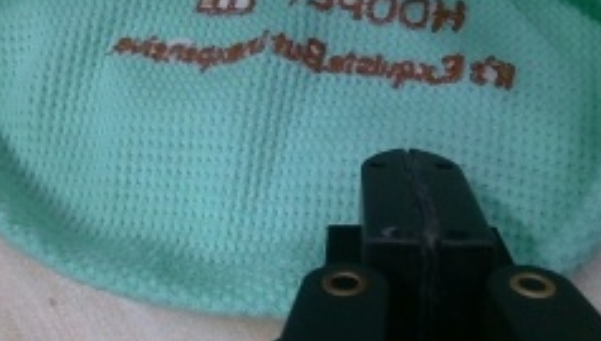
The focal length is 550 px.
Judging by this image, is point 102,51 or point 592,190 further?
point 102,51

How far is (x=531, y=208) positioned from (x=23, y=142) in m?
0.097

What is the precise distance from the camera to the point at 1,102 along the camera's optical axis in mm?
119

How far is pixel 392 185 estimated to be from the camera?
85 mm

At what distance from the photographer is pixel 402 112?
100 mm

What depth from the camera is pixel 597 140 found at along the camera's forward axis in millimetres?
91

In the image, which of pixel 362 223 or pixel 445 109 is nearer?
pixel 362 223

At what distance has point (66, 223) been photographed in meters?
0.104

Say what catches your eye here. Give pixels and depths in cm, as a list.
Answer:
- mint pet shirt [299, 117]: 10.2 cm

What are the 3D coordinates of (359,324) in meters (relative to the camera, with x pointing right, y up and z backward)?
(0.007, -0.017, -0.062)

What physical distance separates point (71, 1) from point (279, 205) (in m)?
0.070

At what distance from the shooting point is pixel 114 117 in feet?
0.354

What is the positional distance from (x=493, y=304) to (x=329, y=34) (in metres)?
0.065

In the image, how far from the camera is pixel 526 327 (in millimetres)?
59

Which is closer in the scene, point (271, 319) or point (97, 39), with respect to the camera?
point (271, 319)

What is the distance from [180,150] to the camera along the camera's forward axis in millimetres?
101

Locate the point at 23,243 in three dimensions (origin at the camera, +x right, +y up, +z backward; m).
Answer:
(-0.052, -0.014, -0.108)

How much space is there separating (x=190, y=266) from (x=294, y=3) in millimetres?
58
